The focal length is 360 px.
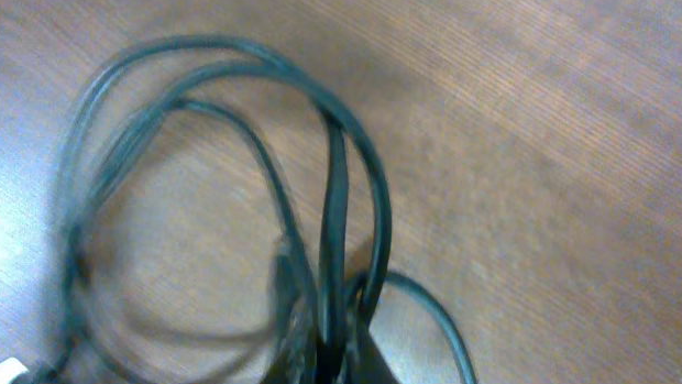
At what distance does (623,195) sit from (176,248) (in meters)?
0.224

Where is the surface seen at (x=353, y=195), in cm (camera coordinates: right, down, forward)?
(0.6, 0.2, 17.7)

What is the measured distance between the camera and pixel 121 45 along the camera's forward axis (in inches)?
7.06

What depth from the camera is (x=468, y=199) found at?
0.177m

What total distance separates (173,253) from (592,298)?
210 mm

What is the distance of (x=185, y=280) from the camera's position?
178mm

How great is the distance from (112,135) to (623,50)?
25.9 centimetres

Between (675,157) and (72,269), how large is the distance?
30.7 centimetres

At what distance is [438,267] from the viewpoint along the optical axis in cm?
17.7

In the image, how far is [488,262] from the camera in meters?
0.177

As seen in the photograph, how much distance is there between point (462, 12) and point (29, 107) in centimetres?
22.5

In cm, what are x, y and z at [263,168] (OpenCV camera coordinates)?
(-3.9, -1.1, 17.8)

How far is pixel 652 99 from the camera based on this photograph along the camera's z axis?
17.7 cm

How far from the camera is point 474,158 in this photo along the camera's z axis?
0.582 feet

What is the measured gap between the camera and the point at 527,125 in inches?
6.98

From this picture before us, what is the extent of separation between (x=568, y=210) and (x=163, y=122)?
207 mm

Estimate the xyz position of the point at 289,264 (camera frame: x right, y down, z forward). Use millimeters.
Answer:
(-25, 36, 177)

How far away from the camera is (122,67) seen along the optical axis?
0.179 m
